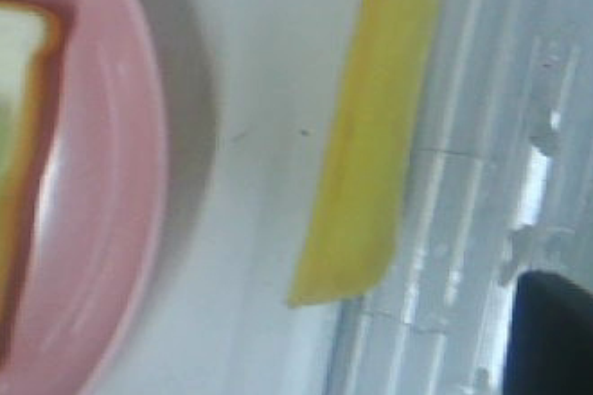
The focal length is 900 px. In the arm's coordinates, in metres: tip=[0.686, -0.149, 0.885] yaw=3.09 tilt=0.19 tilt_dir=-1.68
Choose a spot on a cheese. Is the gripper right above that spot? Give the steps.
Cheese: pixel (376, 128)
Where the gripper would land: (199, 141)
Error right in the picture ≈ 0.036 m
Error up in the picture ≈ 0.017 m
Picture right, in the arm's axes = (cos(yaw), sin(yaw)) = (cos(3.09), sin(3.09)) = (-0.999, 0.052)
Picture up, in the arm's axes = (-sin(yaw), cos(yaw)) = (-0.052, -0.999)
Move = error right * picture right + error up * picture up = 0.036 * (-0.999, 0.052) + 0.017 * (-0.052, -0.999) = (-0.037, -0.015) m
Target = tip + move = (0.686, -0.149) + (-0.037, -0.015) = (0.649, -0.164) m
Distance to move = sqrt((-0.037)^2 + (-0.015)^2) = 0.040 m
Lined up (within 0.02 m)? 0.040 >= 0.02, so no
